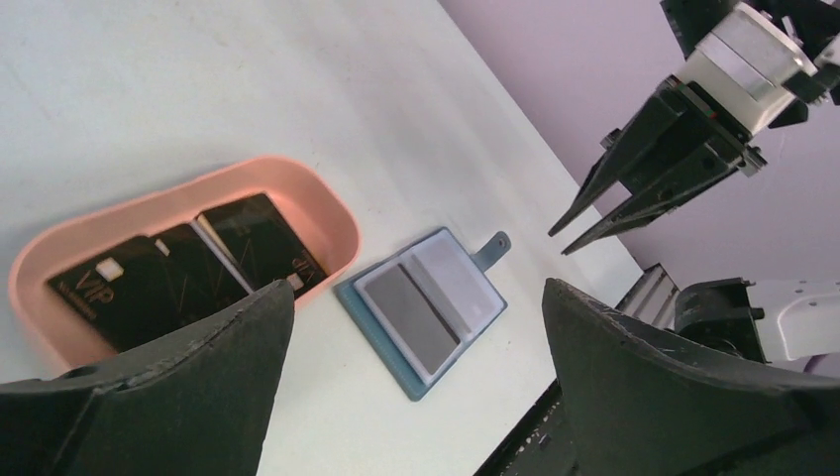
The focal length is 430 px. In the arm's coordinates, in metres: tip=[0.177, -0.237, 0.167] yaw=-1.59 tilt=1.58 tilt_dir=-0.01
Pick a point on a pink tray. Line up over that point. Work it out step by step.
Pink tray: pixel (316, 212)
Spot straight below the gripper: (266, 414)
Offset right in the image ≈ -0.003 m
Offset up in the image ≈ 0.146 m
Image right, in the arm's axes = (cos(yaw), sin(yaw)) = (cos(-1.59), sin(-1.59)) = (-0.019, -1.000)
Image up, in the arm's axes = (-sin(yaw), cos(yaw)) = (1.000, -0.019)
Move = offset right × image right + offset up × image up = -0.003 × (-0.019, -1.000) + 0.146 × (1.000, -0.019) = (0.146, 0.000) m
New position = tip + move = (0.177, -0.237) + (0.146, 0.000) = (0.323, -0.237) m
Distance to move = √(0.146² + 0.000²) = 0.146 m
Lined up to begin with (within 0.02 m)? 0.146 ≥ 0.02, so no
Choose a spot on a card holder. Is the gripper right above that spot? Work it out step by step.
Card holder: pixel (424, 260)
Spot straight below the gripper: (266, 414)
Offset right in the image ≈ 0.107 m
Offset up in the image ≈ 0.154 m
Image right, in the arm's axes = (cos(yaw), sin(yaw)) = (cos(-1.59), sin(-1.59)) = (-0.019, -1.000)
Image up, in the arm's axes = (-sin(yaw), cos(yaw)) = (1.000, -0.019)
Move = offset right × image right + offset up × image up = 0.107 × (-0.019, -1.000) + 0.154 × (1.000, -0.019) = (0.152, -0.110) m
New position = tip + move = (0.177, -0.237) + (0.152, -0.110) = (0.329, -0.347) m
Distance to move = √(0.152² + (-0.110)²) = 0.188 m
Lined up (within 0.02 m)? 0.188 ≥ 0.02, so no
